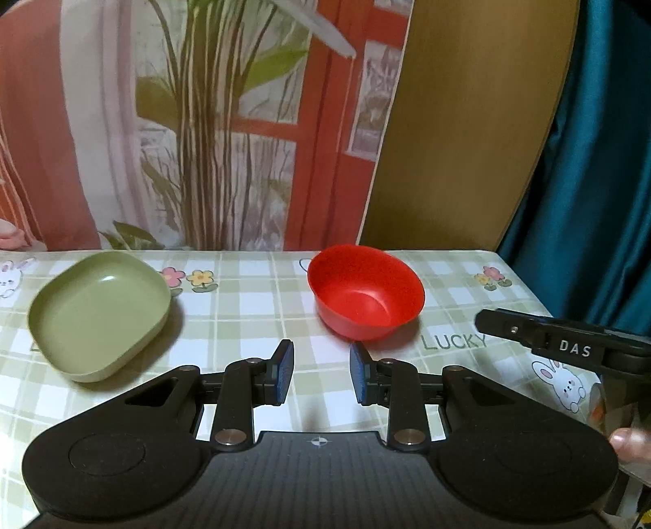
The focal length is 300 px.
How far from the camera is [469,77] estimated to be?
33.6cm

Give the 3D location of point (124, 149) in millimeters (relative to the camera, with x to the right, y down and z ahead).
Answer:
(-235, -150, 288)

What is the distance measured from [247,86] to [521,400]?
0.35 meters

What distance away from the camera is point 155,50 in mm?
218

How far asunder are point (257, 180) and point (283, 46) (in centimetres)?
16.9

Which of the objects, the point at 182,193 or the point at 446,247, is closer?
the point at 182,193

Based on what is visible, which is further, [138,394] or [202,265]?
[202,265]

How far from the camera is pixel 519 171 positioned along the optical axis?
0.43 metres

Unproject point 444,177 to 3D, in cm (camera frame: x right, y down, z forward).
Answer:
(19.8, -15.5, 44.2)

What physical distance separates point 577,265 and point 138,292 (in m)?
0.66

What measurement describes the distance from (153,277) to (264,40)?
27.3cm

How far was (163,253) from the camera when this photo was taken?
1.186ft

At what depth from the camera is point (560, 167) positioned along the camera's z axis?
1.247 ft

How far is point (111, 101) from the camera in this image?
240 millimetres

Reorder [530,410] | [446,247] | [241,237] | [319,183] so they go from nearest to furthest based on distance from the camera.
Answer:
1. [530,410]
2. [319,183]
3. [241,237]
4. [446,247]

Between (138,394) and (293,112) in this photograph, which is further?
(293,112)

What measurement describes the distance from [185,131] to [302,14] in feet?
0.61

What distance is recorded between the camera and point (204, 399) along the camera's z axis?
0.09m

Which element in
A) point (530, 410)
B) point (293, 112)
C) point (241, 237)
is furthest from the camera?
point (241, 237)

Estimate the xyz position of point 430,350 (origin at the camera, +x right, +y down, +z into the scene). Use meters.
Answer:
(0.115, 0.080, 0.299)

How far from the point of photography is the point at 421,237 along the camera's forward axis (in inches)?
20.27

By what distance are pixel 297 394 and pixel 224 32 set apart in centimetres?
35.7

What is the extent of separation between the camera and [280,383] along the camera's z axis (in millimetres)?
101
